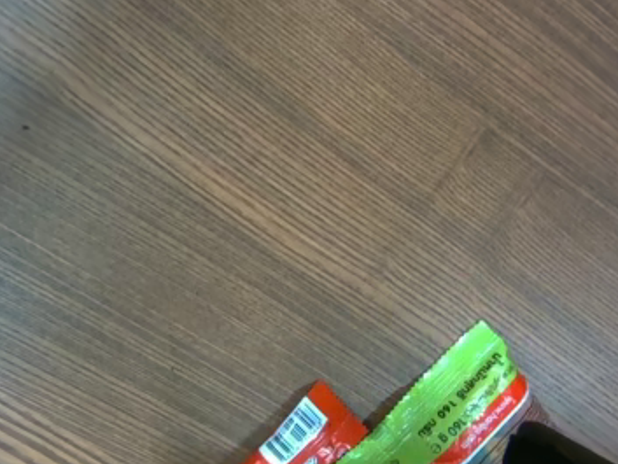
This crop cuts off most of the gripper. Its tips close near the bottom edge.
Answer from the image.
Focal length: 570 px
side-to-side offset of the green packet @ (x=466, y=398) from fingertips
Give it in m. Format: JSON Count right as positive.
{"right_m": 0.112}

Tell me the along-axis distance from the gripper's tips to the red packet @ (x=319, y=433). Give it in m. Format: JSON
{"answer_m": 0.127}

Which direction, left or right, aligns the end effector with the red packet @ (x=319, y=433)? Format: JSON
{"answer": "right"}

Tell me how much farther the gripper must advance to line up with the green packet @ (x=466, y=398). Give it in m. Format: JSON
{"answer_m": 0.137}

